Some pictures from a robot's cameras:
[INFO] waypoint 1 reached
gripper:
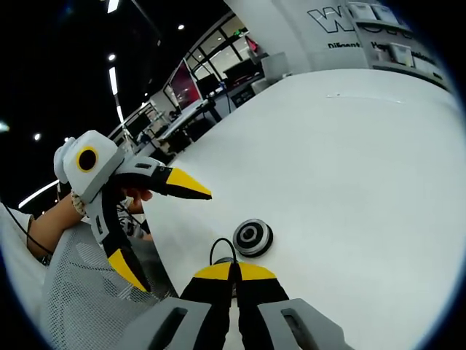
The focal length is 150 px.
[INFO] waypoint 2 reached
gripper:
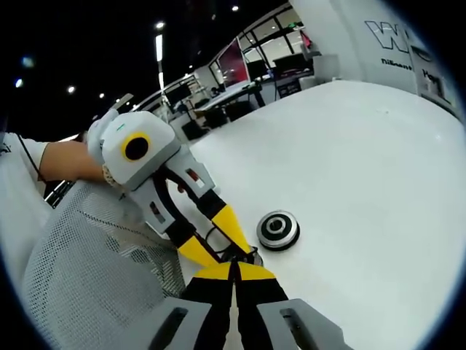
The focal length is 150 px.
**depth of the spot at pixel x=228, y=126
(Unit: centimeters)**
55.2 centimetres

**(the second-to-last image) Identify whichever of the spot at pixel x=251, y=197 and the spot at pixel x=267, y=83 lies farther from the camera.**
the spot at pixel x=267, y=83

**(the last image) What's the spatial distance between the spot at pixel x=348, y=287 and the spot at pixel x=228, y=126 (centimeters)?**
57.4 centimetres

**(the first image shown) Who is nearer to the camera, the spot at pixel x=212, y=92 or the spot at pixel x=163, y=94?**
the spot at pixel x=212, y=92

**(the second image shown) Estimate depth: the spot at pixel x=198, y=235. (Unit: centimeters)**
13.6 centimetres

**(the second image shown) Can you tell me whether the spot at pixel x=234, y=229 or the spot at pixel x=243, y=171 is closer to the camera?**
the spot at pixel x=234, y=229

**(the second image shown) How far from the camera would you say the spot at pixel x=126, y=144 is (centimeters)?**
10.1 centimetres

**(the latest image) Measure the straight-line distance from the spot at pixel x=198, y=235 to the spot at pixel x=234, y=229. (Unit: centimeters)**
3.5 centimetres

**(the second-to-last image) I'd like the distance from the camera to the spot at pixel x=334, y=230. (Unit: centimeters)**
13.0 centimetres

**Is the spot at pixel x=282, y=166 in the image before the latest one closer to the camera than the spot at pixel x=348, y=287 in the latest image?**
nope

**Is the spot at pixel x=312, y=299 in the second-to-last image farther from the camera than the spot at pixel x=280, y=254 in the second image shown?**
nope

